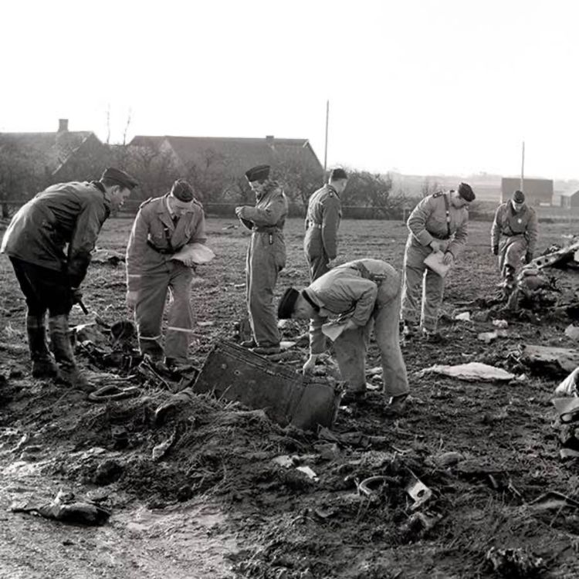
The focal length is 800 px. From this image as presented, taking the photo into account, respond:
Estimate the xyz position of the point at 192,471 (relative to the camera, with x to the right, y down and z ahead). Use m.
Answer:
(-0.65, 1.23, 5.40)

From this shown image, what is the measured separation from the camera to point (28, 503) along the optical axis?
16.5 feet

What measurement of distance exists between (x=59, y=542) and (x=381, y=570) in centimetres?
181

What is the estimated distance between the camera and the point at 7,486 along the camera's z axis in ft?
17.5

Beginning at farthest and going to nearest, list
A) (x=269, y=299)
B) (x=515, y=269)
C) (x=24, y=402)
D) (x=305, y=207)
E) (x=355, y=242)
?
(x=305, y=207) → (x=355, y=242) → (x=515, y=269) → (x=269, y=299) → (x=24, y=402)

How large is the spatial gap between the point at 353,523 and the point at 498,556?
2.96ft

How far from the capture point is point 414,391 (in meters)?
7.89

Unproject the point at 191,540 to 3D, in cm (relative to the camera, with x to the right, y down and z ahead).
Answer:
(-56, 143, 457)

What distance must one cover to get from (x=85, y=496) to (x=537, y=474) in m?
3.07

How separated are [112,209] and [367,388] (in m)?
2.88

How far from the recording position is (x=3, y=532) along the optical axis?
457 cm

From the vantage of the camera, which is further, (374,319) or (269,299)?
(269,299)

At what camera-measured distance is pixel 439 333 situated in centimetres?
1020

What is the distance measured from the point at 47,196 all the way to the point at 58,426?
2009 millimetres

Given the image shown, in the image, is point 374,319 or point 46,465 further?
point 374,319

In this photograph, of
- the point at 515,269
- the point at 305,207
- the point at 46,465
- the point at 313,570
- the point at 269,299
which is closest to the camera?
the point at 313,570

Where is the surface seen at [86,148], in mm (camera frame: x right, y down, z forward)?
(-9653, -6685, 38000)

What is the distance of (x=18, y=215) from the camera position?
692 centimetres

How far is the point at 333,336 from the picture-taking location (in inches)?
260

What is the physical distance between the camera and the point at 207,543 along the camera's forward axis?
4.53 m

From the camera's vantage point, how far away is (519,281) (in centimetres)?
1267

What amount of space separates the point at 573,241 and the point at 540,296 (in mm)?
7040

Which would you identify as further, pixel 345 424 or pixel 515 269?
pixel 515 269
